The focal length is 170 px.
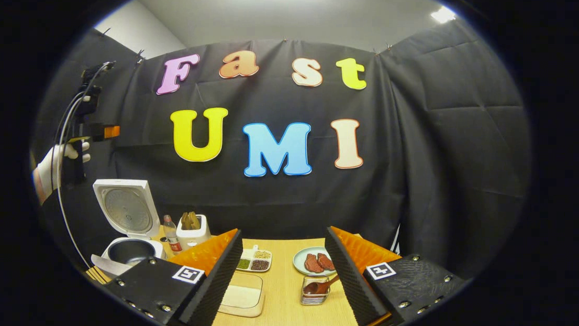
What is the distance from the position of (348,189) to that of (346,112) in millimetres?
480

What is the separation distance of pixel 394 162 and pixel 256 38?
133.8 centimetres

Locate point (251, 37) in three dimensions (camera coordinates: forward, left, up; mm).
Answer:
(892, 265, 1053)

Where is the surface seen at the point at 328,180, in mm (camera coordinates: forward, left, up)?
(857, -203, -104)

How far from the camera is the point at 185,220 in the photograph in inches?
20.29

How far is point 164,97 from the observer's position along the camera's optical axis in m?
0.702

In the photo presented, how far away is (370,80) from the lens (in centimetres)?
89.5

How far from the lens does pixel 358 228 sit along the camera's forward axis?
860 millimetres

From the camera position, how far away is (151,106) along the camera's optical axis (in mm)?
685

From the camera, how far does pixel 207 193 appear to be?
0.776 meters

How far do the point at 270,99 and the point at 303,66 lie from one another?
0.334m

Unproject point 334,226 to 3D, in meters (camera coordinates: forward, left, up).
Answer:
(0.857, -0.255, -0.401)

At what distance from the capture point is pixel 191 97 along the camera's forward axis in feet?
2.427

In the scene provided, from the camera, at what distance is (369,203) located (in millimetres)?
857

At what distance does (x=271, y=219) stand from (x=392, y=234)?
2.384 feet

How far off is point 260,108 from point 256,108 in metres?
0.022

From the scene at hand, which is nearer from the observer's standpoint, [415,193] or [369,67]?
[415,193]

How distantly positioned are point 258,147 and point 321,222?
0.562 m

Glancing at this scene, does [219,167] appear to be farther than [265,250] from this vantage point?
Yes

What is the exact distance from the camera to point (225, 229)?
2.607 ft

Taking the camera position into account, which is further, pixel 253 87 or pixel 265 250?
pixel 253 87
